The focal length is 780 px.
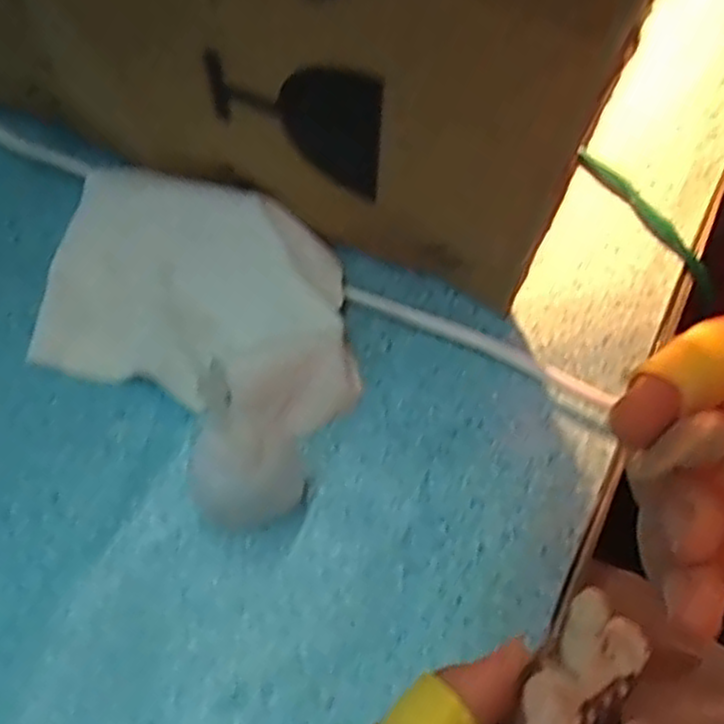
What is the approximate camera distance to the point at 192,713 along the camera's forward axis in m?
0.231

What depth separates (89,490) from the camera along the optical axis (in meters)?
0.259

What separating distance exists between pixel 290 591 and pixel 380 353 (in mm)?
90

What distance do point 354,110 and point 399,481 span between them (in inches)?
4.75

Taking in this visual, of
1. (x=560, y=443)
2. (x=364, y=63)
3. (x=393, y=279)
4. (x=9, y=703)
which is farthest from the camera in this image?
(x=393, y=279)

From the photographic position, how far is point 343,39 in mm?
199

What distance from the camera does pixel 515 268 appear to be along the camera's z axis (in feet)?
0.866

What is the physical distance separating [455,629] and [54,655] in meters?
0.123

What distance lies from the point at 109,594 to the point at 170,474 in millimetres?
42

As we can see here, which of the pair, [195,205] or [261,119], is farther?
[195,205]

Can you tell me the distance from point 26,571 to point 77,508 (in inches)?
0.95

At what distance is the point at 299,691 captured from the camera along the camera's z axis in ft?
0.769

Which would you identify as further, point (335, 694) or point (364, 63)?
point (335, 694)

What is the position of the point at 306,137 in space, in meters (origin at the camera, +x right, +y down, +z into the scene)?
(-0.018, -0.071, 0.245)

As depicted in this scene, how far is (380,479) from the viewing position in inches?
10.34

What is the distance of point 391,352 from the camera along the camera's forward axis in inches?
11.17

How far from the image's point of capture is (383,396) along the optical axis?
0.907 feet

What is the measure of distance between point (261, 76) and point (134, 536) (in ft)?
0.491

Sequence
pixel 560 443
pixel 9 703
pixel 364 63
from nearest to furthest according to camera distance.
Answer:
pixel 364 63
pixel 9 703
pixel 560 443

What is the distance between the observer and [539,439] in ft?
0.884

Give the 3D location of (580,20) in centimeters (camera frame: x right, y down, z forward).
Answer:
(4.7, -7.3, 16.6)

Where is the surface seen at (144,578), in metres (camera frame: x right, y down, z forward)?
(-0.069, 0.069, 0.247)
